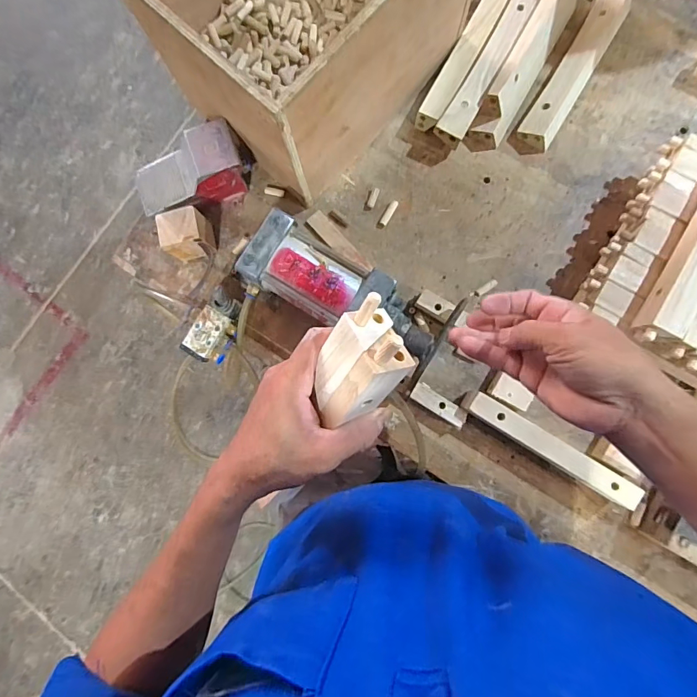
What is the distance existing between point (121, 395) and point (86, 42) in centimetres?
130.2

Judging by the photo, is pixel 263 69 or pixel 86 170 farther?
pixel 86 170

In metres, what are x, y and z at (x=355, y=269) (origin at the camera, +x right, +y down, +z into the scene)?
(0.008, -0.098, 0.533)

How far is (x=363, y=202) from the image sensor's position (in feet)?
2.082

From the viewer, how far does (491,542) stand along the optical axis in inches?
14.92

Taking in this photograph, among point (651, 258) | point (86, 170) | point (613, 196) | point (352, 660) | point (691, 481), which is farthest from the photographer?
point (86, 170)

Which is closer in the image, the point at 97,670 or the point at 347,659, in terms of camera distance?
the point at 347,659

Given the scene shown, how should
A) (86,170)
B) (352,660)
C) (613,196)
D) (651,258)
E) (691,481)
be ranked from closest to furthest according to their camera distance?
(352,660)
(691,481)
(651,258)
(613,196)
(86,170)

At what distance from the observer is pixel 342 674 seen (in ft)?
0.779

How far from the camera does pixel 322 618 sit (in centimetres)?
28.5

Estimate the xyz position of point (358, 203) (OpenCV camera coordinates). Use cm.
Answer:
(1.3, -21.4, 63.4)

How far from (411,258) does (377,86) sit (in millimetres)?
225

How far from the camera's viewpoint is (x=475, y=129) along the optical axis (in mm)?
620

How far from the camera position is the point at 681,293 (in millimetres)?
494

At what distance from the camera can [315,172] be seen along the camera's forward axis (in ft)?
1.867

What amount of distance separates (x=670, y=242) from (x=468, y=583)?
0.474m

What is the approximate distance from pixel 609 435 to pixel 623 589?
107 millimetres

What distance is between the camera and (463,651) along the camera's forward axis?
0.248 m

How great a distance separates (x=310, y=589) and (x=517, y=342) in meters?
0.254

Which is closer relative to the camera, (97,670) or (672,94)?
(97,670)

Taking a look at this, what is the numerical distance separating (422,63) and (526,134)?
6.86 inches

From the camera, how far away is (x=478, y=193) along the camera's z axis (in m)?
0.630

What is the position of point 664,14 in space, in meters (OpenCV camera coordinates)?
(0.452, -0.483, 0.636)
